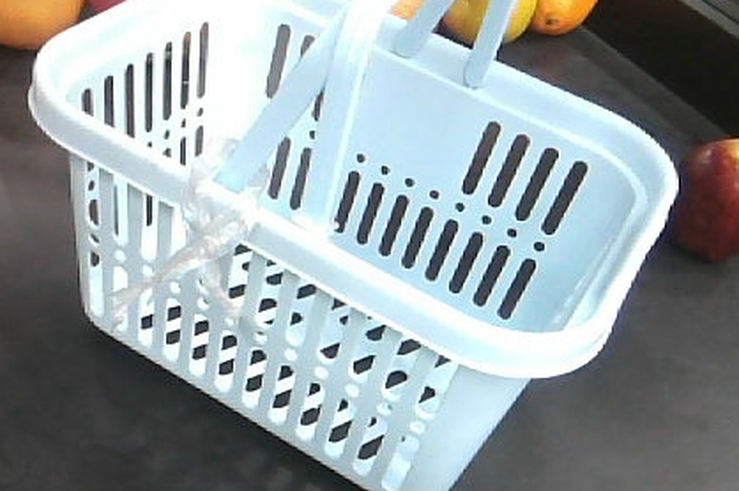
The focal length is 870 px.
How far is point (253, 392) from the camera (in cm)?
45.2
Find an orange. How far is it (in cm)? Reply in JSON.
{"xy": [13, 11], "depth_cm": 62.2}
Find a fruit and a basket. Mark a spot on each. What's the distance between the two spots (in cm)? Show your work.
Fruit: pixel (736, 188), depth ≈ 58.0 cm
Basket: pixel (354, 225), depth ≈ 53.7 cm
Offset across the image ≈ 26.2 cm
Depth offset = 58.0 − 53.7 = 4.3 cm
Total distance = √(offset across the image² + depth offset²) = √(26.2² + 4.3²) = 26.6 cm
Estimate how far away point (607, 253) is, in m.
0.419
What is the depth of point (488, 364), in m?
0.316
